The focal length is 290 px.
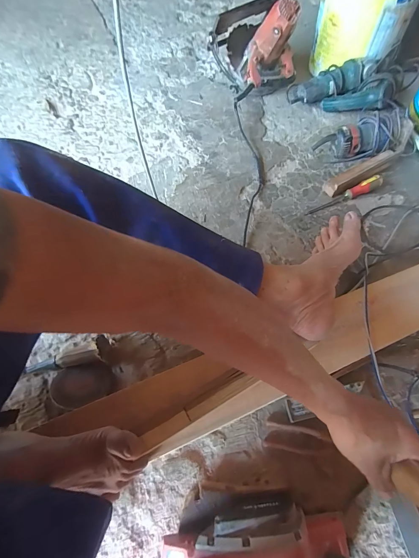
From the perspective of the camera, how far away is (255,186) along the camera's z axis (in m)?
0.78

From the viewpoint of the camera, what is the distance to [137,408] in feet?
1.52

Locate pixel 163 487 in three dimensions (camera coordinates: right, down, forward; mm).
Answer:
(-72, 345, 450)

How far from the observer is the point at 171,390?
0.47m

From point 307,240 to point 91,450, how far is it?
59.5cm

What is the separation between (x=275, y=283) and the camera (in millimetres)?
411

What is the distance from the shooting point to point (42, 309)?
7.07 inches

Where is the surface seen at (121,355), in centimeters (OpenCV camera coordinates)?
(-16.7, 15.8, 57.6)

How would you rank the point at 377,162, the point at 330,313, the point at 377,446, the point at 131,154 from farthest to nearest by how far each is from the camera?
the point at 131,154, the point at 377,162, the point at 330,313, the point at 377,446

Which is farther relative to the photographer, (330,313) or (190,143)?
(190,143)

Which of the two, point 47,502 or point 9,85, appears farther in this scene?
point 9,85

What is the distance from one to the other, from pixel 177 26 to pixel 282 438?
1.45 m

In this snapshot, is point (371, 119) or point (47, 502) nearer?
point (47, 502)

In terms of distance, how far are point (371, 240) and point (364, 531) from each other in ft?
1.89

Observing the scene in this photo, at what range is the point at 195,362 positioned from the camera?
48.2 cm

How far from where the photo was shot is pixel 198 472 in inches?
17.86

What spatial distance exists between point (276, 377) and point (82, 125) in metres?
0.96

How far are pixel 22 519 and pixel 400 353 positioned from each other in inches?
24.37

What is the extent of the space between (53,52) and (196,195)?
811mm

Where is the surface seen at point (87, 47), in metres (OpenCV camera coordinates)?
(-0.408, -0.788, 1.126)

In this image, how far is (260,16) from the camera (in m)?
0.92

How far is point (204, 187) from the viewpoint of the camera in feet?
2.54

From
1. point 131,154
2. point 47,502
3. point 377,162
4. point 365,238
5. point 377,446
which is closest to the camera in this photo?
point 377,446
